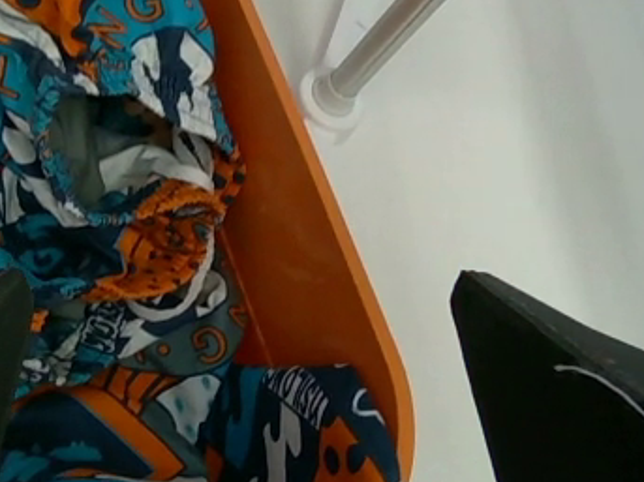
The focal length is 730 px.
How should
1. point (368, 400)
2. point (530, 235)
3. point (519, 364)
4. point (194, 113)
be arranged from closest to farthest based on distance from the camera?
point (519, 364)
point (368, 400)
point (194, 113)
point (530, 235)

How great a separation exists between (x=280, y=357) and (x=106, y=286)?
0.115 metres

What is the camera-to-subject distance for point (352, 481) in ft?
1.015

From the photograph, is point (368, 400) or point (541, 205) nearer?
point (368, 400)

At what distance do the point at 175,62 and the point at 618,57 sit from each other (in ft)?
1.829

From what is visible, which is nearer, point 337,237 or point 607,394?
point 607,394

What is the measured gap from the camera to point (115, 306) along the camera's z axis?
0.374m

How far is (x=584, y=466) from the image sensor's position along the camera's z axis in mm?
99

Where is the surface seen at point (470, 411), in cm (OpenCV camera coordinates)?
(10.3, 11.9, 53.2)

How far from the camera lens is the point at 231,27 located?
0.379 m

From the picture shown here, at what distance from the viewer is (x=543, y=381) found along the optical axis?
0.111 m

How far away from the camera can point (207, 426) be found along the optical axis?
0.406 meters

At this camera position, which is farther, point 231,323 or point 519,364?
point 231,323

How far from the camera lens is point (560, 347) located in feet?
0.347

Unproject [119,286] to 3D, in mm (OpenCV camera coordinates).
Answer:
(-100, 22, 354)

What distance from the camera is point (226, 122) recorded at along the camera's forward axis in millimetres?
405

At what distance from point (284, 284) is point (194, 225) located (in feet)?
0.187

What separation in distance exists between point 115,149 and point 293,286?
0.124 metres

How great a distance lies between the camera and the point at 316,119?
54.5 cm

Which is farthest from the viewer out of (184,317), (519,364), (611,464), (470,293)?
(184,317)

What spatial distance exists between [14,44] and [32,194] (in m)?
0.090

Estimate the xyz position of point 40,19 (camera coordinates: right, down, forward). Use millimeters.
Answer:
(-133, -104, 328)

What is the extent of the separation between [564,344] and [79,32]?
284 mm
